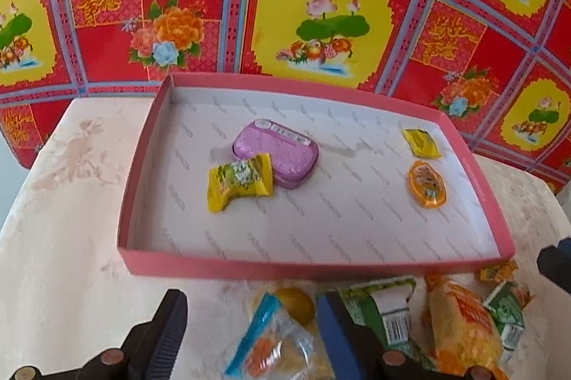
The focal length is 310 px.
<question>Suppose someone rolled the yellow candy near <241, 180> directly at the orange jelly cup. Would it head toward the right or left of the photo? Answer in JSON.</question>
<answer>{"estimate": "right"}</answer>
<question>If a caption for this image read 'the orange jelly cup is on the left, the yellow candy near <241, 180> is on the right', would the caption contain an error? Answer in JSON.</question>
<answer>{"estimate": "yes"}</answer>
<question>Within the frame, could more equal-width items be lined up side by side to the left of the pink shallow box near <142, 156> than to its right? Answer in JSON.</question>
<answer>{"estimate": "no"}</answer>
